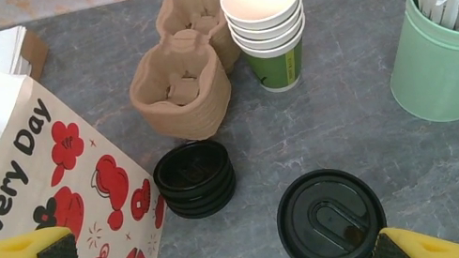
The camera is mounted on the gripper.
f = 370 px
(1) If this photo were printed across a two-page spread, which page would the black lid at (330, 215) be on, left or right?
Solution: right
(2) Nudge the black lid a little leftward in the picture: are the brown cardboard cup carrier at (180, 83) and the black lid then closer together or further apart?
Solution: closer together
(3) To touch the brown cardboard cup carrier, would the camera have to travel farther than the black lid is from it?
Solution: yes
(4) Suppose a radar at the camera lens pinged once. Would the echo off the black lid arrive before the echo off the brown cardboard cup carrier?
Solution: yes
